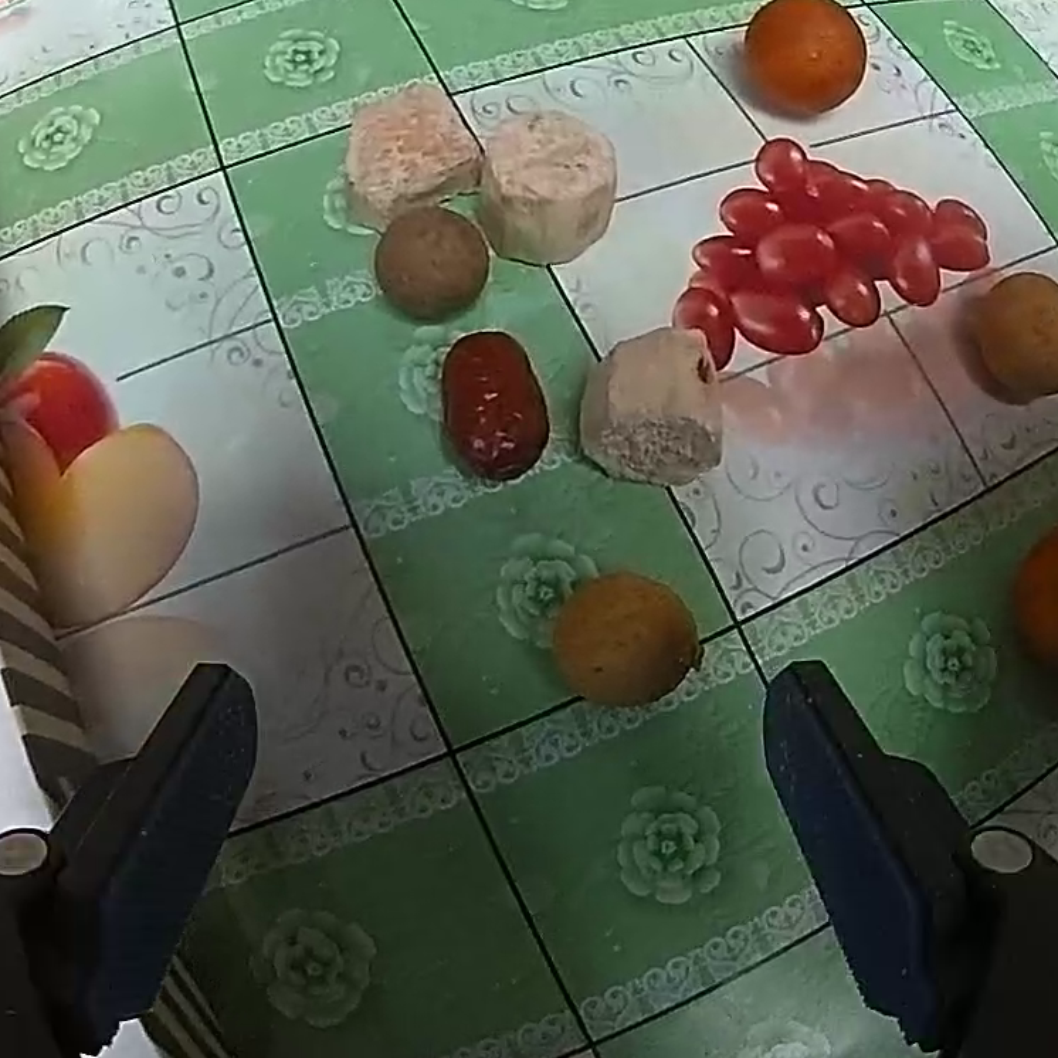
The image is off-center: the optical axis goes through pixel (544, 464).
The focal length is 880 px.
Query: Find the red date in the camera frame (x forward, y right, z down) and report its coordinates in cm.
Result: (15.8, -0.3, -0.7)
